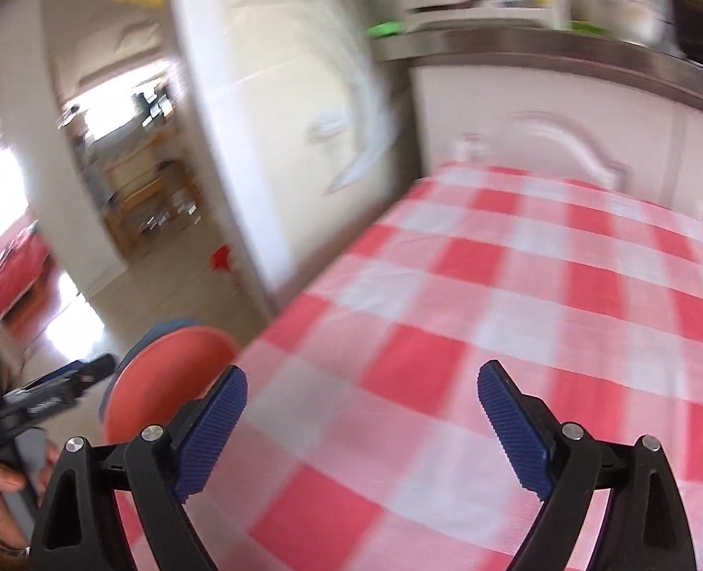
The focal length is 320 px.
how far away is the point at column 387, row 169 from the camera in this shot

56.4 centimetres

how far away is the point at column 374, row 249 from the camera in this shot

29.2 centimetres

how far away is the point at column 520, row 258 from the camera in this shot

23.8 centimetres

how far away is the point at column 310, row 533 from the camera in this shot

12.2 centimetres

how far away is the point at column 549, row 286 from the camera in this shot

20.7 centimetres

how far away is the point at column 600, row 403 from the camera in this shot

13.0 centimetres

